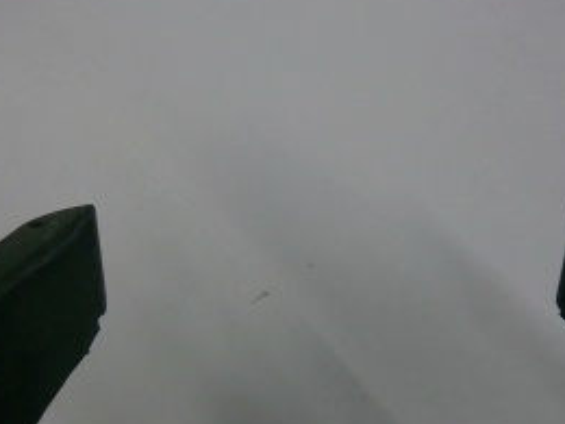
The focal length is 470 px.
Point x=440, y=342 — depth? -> 5.7 inches
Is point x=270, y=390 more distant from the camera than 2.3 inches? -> yes
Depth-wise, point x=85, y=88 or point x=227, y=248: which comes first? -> point x=227, y=248
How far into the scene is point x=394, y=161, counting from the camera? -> 7.0 inches
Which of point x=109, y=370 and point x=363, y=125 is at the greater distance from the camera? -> point x=363, y=125
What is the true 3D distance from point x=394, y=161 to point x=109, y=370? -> 4.7 inches
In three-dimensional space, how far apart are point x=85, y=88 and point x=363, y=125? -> 4.3 inches
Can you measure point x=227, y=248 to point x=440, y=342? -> 2.9 inches
